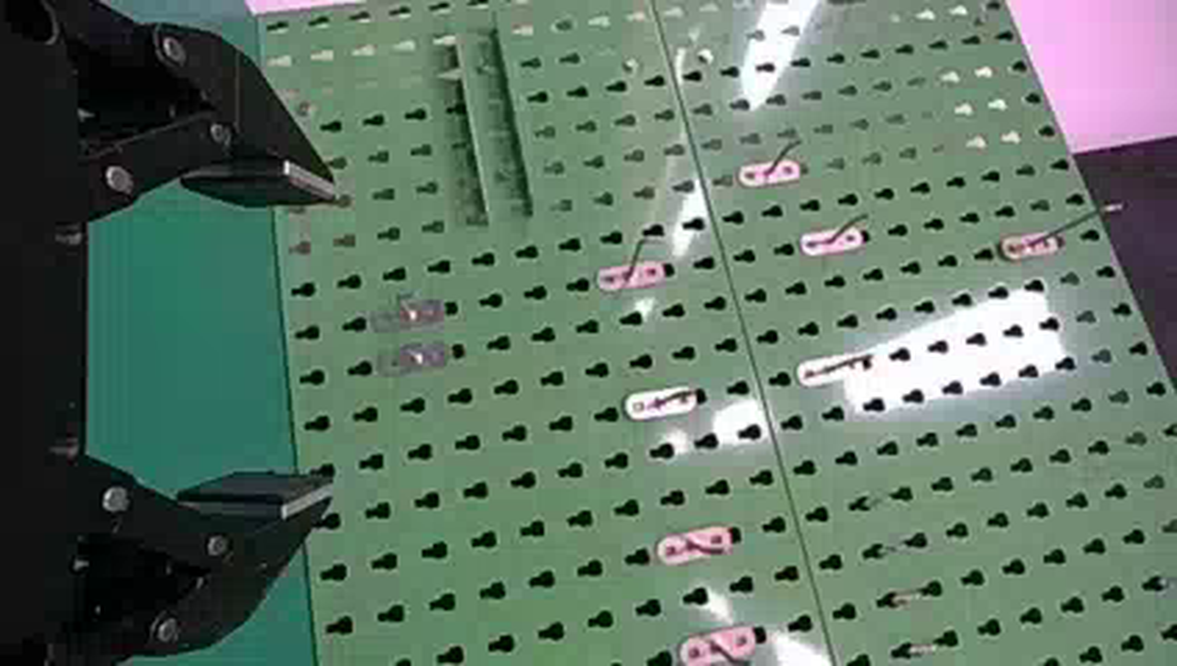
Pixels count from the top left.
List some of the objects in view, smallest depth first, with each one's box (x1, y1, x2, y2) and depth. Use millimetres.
pink hook plate: [655, 527, 736, 566]; 650 mm
pink hook plate: [625, 386, 700, 422]; 683 mm
green perforated metal board: [264, 0, 1177, 666]; 699 mm
pink hook plate: [797, 352, 874, 388]; 708 mm
pink hook plate: [597, 261, 666, 291]; 720 mm
pink hook plate: [799, 228, 866, 255]; 747 mm
pink hook plate: [738, 161, 802, 189]; 763 mm
pink hook plate: [1002, 233, 1063, 261]; 765 mm

